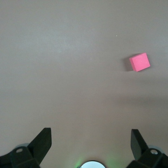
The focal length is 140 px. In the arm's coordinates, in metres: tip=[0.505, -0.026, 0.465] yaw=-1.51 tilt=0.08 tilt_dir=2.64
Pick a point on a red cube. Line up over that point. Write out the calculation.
Red cube: at (139, 61)
Spot straight below the gripper: (101, 83)
Error right in the picture ≈ 0.156 m
Error up in the picture ≈ 0.095 m
Picture right, in the arm's axes = (cos(yaw), sin(yaw)) = (cos(-1.51), sin(-1.51)) = (0.061, -0.998)
Picture up, in the arm's axes = (-sin(yaw), cos(yaw)) = (0.998, 0.061)
Move = error right × picture right + error up × picture up = 0.156 × (0.061, -0.998) + 0.095 × (0.998, 0.061) = (0.104, -0.150) m
New position = tip + move = (0.505, -0.026) + (0.104, -0.150) = (0.609, -0.176) m
Distance to move = √(0.104² + (-0.150)²) = 0.183 m
Lined up before the move (within 0.02 m)? 0.183 ≥ 0.02, so no
